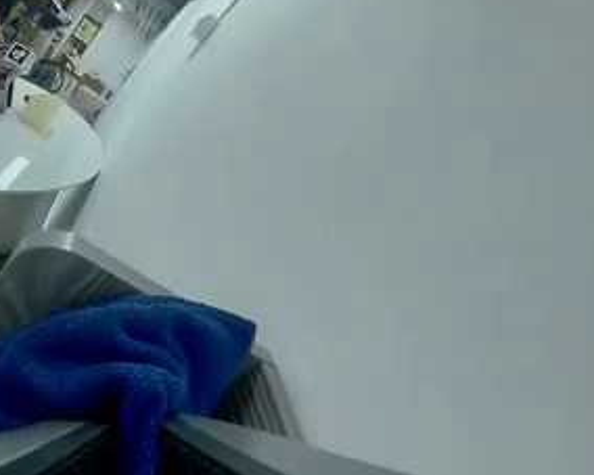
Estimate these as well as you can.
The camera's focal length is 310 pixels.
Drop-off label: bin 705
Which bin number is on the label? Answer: Bin 705
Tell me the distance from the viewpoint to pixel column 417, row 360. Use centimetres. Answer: Depth: 13.6 cm.
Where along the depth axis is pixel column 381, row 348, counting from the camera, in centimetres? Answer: Somewhere near 14.7 cm.
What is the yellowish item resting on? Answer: The pale yellowish item is on the round white table.
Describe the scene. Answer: A gripper at the bottom edge holds a bunched blue cloth near a grey, ridged container or rack. A large plain pale surface fills most of the view. At the upper left there is a round white table and a cluttered room in the background.
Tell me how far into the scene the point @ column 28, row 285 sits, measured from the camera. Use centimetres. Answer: The camera is 8.1 cm from the point @ column 28, row 285.
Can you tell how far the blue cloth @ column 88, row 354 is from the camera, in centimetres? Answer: 8.3 cm, roughly.
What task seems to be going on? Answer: The gripper seems to be moving a blue cloth into or out of a grey container or rack.
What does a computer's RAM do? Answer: RAM temporarily holds the data and programs that a computer is currently using.
